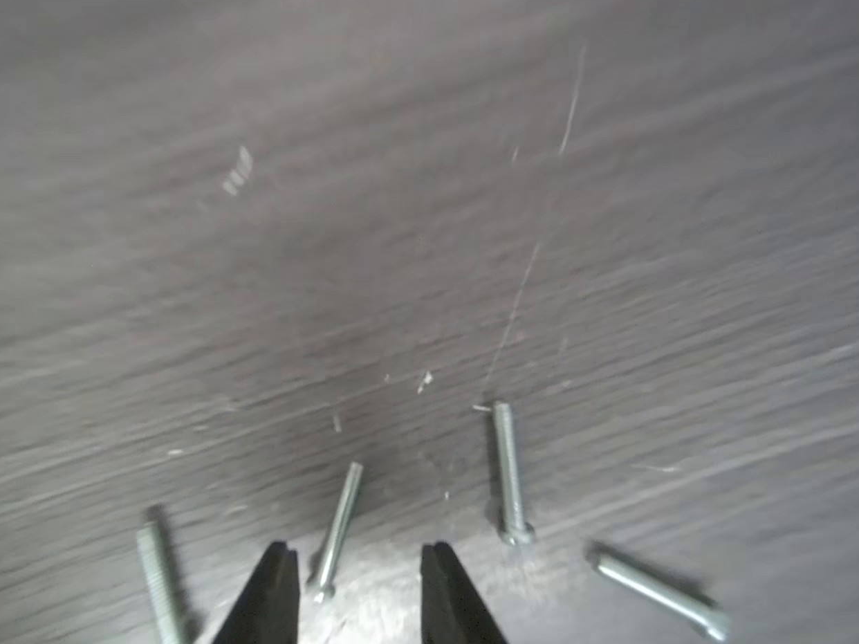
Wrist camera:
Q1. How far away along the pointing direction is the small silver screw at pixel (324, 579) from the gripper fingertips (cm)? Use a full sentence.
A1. The gripper's remaining advance to be level with the small silver screw at pixel (324, 579) is 1.7cm.

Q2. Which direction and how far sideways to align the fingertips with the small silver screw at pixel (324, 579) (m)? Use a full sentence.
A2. Lining my fingers up with the small silver screw at pixel (324, 579) takes a sideways move of 0.014m to the left.

